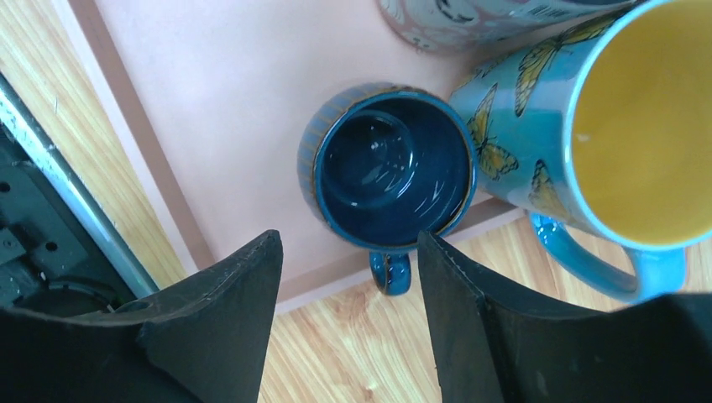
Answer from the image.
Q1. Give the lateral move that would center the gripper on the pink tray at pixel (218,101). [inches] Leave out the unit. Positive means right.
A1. -2.7

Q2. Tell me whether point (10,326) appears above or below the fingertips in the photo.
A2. below

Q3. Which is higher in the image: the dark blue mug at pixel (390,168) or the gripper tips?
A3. the dark blue mug at pixel (390,168)

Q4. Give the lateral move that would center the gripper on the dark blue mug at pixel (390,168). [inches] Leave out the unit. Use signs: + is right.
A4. +1.1

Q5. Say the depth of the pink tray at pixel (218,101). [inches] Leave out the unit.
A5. 7.9

